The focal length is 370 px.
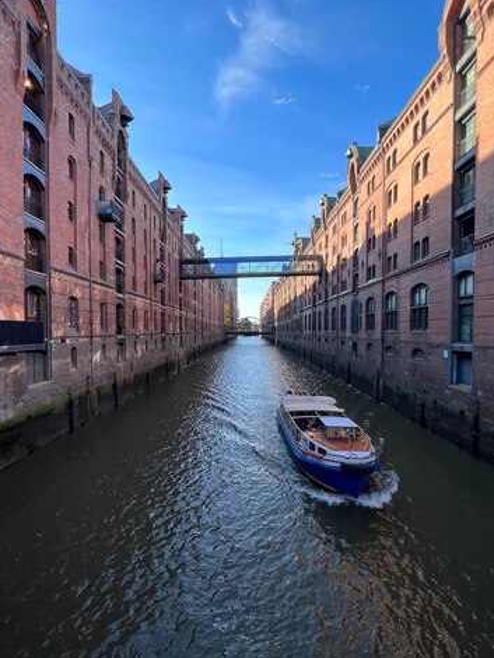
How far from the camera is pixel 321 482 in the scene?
11.4 meters

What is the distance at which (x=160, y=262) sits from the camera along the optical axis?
3906 cm

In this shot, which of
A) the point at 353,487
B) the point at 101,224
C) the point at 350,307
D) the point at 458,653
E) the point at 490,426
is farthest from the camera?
the point at 350,307

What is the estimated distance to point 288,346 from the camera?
7502 centimetres

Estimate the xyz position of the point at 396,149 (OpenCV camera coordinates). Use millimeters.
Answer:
(9960, -11873, 24739)

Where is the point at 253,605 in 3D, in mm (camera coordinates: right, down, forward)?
(135, 5184, 6719)

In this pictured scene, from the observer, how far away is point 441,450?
574 inches

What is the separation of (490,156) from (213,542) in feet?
54.6

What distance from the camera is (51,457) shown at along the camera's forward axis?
14.1 meters

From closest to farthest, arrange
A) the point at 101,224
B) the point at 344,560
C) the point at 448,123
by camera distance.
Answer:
the point at 344,560
the point at 448,123
the point at 101,224

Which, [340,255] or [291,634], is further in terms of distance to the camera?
[340,255]

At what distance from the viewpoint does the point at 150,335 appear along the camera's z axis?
113ft

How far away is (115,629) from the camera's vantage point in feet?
20.3

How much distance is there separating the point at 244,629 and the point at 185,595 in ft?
4.61

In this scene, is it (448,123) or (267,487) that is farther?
(448,123)

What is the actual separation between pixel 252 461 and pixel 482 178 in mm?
14460

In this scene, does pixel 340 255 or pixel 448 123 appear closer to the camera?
pixel 448 123

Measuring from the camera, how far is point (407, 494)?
35.6 ft

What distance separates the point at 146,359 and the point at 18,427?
18.6 metres

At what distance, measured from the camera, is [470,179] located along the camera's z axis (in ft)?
54.8

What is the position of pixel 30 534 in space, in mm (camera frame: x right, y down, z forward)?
(-5306, 5041, 8910)

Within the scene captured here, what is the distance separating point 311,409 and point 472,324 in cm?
773

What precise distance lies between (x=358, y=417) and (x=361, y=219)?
18.9m
